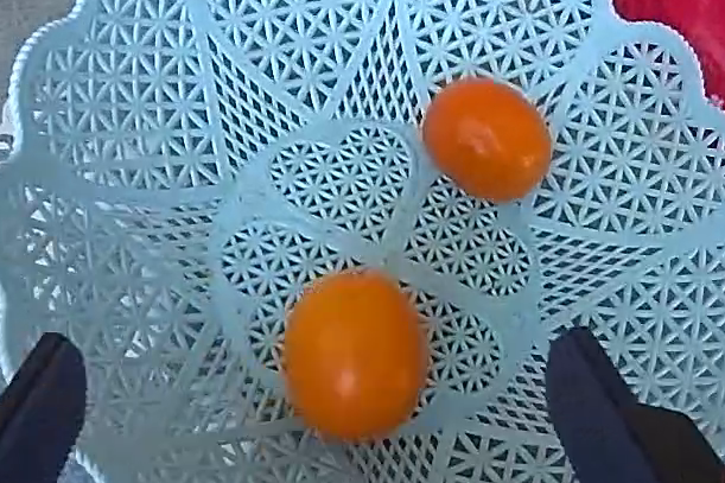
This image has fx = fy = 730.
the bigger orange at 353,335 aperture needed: 3.6 cm
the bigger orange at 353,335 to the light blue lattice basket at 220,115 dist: 9.6 cm
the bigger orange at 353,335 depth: 16.9 cm
